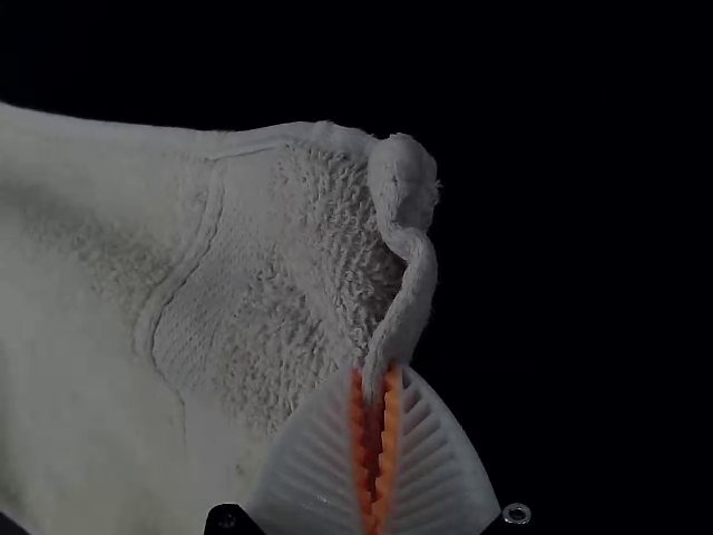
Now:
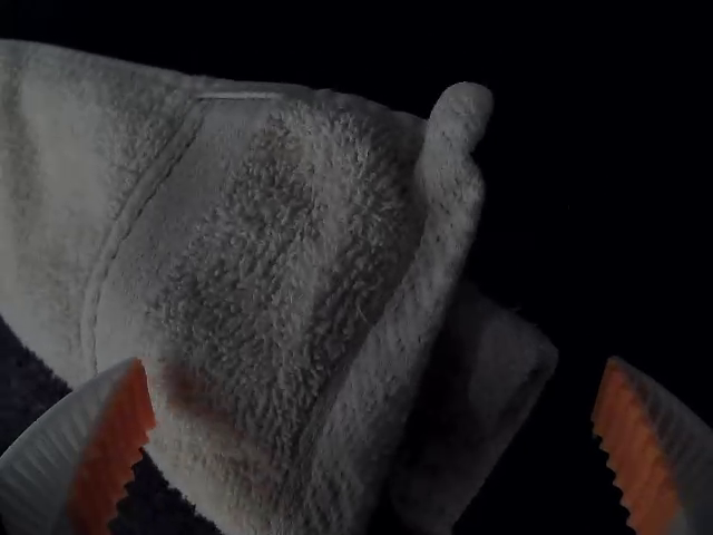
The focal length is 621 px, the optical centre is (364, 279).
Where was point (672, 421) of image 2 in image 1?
on the gripper
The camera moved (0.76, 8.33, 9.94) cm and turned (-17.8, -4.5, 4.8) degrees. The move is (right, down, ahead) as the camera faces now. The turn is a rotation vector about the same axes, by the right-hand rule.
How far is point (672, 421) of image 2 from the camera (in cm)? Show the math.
Same point in image 1: it moves with the camera, so can't triangulate
Estimated depth ~ 9.6 cm
